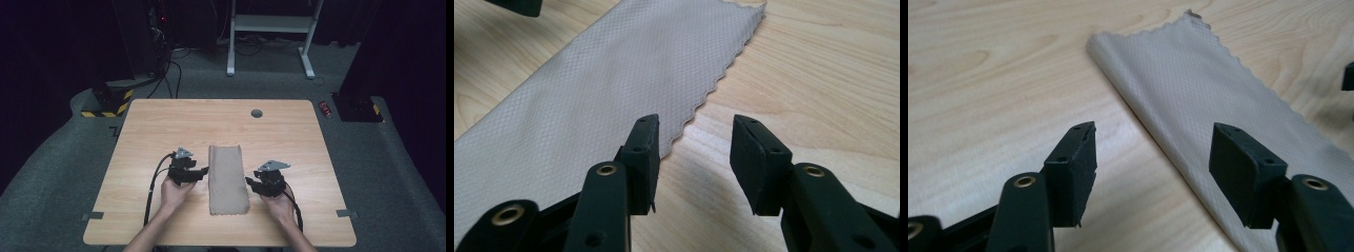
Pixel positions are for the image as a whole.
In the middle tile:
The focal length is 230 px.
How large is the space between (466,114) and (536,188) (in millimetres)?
91

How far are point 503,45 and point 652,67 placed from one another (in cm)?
14.2

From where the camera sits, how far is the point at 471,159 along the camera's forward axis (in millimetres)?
145

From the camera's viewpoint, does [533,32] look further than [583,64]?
Yes

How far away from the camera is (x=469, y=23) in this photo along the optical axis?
0.734 feet

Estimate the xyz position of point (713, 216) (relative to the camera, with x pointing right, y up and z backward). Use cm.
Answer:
(1.9, -4.6, -11.6)

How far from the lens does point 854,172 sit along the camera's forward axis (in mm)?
120

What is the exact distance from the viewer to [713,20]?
19.4cm

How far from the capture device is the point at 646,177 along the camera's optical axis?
0.070 meters

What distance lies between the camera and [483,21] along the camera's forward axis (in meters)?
0.224

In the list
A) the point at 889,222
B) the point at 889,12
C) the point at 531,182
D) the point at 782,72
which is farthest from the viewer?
the point at 889,12

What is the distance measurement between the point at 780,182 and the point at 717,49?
13.0cm

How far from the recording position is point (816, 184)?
6.1 cm

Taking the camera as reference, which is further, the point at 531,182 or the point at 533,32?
the point at 533,32

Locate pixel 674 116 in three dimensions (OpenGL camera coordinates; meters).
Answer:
(-0.001, 0.006, -0.148)

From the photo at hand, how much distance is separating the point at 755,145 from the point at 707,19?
0.156 metres

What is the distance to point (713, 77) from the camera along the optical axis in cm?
16.1
